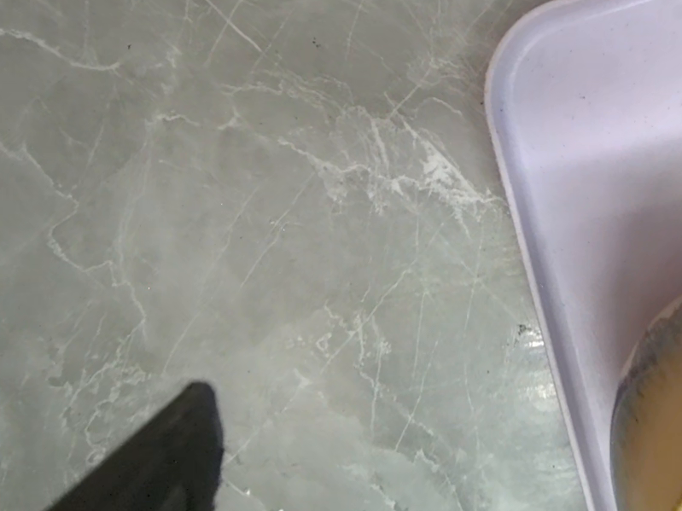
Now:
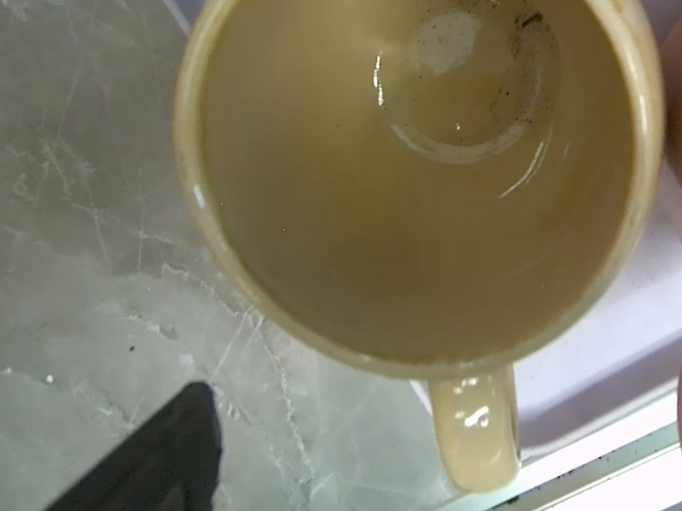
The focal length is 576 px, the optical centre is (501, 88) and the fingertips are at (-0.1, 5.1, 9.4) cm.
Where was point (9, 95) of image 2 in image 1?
[344, 268]
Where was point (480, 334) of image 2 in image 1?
out of view
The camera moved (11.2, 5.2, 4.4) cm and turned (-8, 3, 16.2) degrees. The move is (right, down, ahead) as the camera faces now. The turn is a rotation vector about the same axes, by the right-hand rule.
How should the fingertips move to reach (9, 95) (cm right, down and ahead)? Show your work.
Same point in image 1: (344, 268)
Lens distortion: small
Corrected for the turn = (344, 268) rotated by (8, -3, -16.2) degrees = (362, 225)
Shift in x = 362 - 9 = 353 px
Pixels from centre = 362 - 501 = -139 px
Depth = (focal length * move right - pixels from centre * move ahead) / shift = (576 * 11.2 - (-139) * 4.4) / 353 = (6451.2 - (-611.6)) / 353 = 7062.8 / 353 = 20.0 cm
Right of the camera = (x - centre x) * depth / focal length = (9 - 501) * 20.0 / 576 = -17.1 cm
Down from the camera = (y - centre y) * depth / focal length = (95 - 88) * 20.0 / 576 = 0.2 cm
Offset = (right, down, depth) - fingertips = (-17.1, 0.2, 20.0) - (-0.1, 5.1, 9.4) = (-17.0, -4.9, 10.6) cm
Between the fingers? no
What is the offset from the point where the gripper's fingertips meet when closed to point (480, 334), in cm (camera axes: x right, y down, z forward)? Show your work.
Same point in image 1: out of view, so can't triangulate
Depth ≈ 11.5 cm
Right of the camera ≈ -0.4 cm
Down from the camera ≈ 4.6 cm
Offset = (right, down, depth) - fingertips = (-0.4, 4.6, 11.5) - (-0.1, 5.1, 9.4) = (-0.3, -0.5, 2.1) cm
Between the fingers? no
